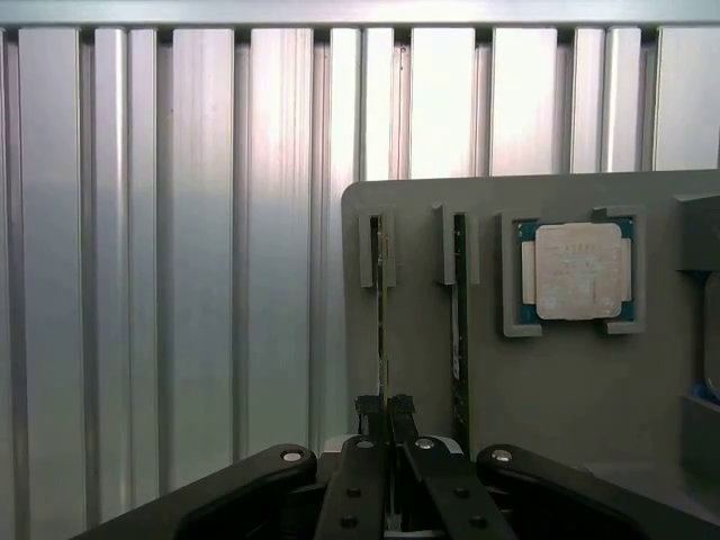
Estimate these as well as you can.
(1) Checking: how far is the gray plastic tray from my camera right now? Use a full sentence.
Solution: Measured from the camera, the gray plastic tray is 21.0 cm away.
